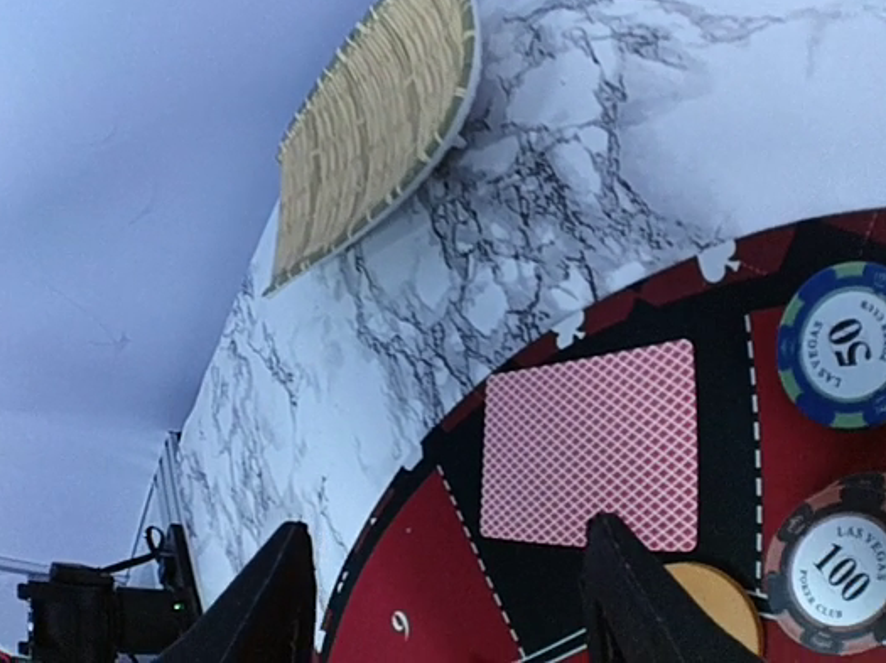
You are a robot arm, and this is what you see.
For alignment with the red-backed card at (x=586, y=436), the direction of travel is right.
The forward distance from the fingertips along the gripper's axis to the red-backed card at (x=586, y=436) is 8 cm.
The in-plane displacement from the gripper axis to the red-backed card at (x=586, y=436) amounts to 5 cm right and 5 cm down.
